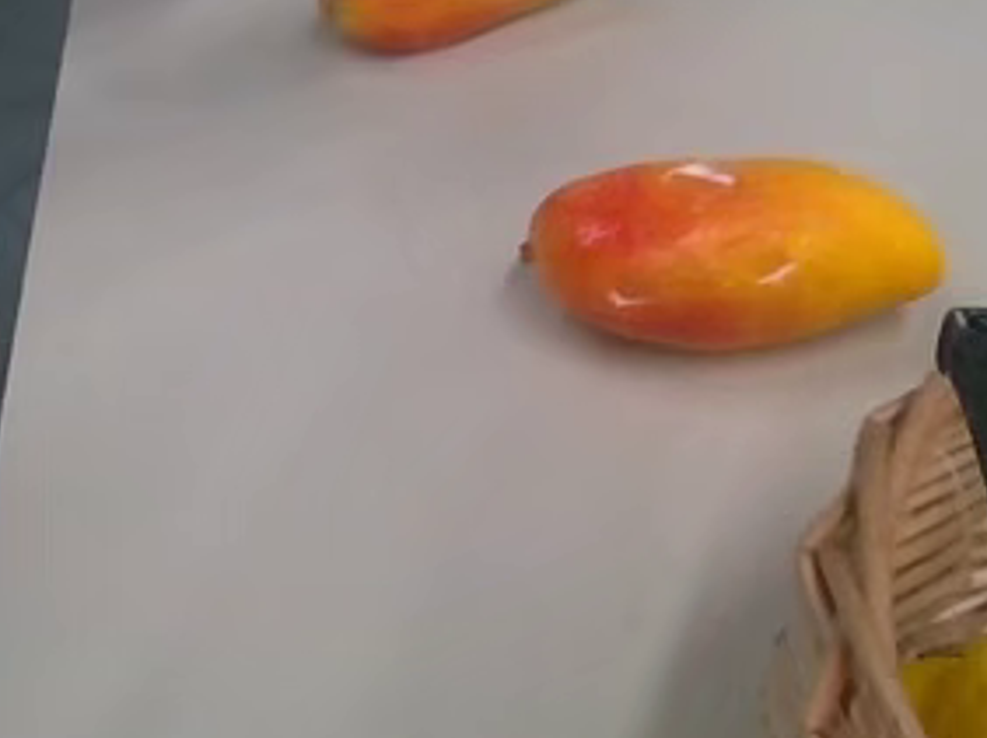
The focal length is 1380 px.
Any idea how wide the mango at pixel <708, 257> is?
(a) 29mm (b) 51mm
b
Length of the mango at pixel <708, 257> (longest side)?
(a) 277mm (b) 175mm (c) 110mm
c
